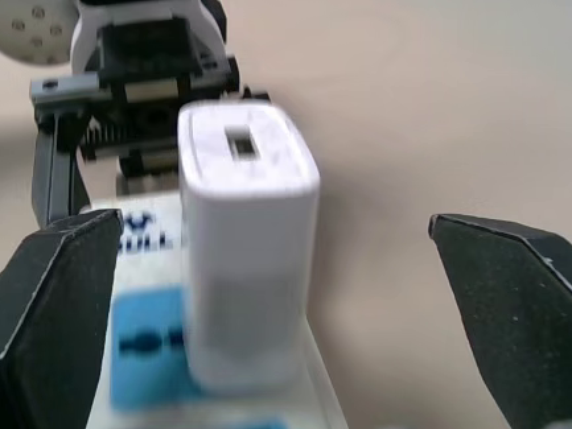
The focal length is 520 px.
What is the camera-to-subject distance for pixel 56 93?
171 millimetres

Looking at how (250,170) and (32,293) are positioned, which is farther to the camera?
(250,170)

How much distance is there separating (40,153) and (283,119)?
0.354ft

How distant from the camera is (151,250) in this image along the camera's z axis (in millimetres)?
145

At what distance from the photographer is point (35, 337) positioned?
0.199 ft

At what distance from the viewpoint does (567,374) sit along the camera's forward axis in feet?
0.236

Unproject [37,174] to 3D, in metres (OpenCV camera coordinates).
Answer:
(-0.085, -0.013, 0.170)

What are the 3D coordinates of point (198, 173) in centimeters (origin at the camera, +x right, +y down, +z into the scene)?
(-1.6, -0.7, 9.4)

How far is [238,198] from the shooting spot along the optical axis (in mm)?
90

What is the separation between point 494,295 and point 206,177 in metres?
0.051

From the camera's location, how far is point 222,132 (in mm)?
106

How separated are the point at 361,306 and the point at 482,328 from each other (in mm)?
86

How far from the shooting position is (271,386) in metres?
0.118

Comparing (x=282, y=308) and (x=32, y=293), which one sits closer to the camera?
(x=32, y=293)

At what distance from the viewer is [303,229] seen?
95mm

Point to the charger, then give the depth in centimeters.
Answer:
[246, 243], 9.6 centimeters

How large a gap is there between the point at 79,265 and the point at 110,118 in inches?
4.60

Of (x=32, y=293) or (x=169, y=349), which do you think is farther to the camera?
(x=169, y=349)
